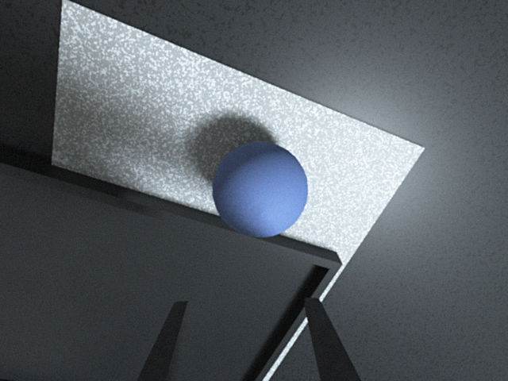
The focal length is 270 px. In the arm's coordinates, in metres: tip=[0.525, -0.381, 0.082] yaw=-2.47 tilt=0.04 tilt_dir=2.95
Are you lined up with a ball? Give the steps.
Ball: at (259, 189)
Spot straight below the gripper: (244, 235)
Offset right in the picture ≈ 0.008 m
Offset up in the picture ≈ 0.055 m
Picture right, in the arm's axes = (cos(yaw), sin(yaw)) = (cos(-2.47), sin(-2.47)) = (-0.783, -0.622)
Picture up, in the arm's axes = (-sin(yaw), cos(yaw)) = (0.622, -0.783)
Move = offset right * picture right + offset up * picture up = 0.008 * (-0.783, -0.622) + 0.055 * (0.622, -0.783) = (0.028, -0.048) m
Target = tip + move = (0.525, -0.381) + (0.028, -0.048) = (0.553, -0.429) m
Length of the move = sqrt(0.028^2 + (-0.048)^2) = 0.056 m
Lined up (within 0.02 m)? 0.056 >= 0.02, so no
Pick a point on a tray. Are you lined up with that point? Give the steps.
Tray: at (130, 277)
Spot straight below the gripper: (244, 235)
Offset right in the picture ≈ -0.093 m
Offset up in the picture ≈ -0.046 m
Picture right, in the arm's axes = (cos(yaw), sin(yaw)) = (cos(-2.47), sin(-2.47)) = (-0.783, -0.622)
Picture up, in the arm's axes = (-sin(yaw), cos(yaw)) = (0.622, -0.783)
Move = offset right * picture right + offset up * picture up = -0.093 * (-0.783, -0.622) + (-0.046) * (0.622, -0.783) = (0.044, 0.094) m
Target = tip + move = (0.525, -0.381) + (0.044, 0.094) = (0.569, -0.287) m
Length of the move = sqrt(0.044^2 + 0.094^2) = 0.104 m
Lined up (within 0.02 m)? 0.104 >= 0.02, so no
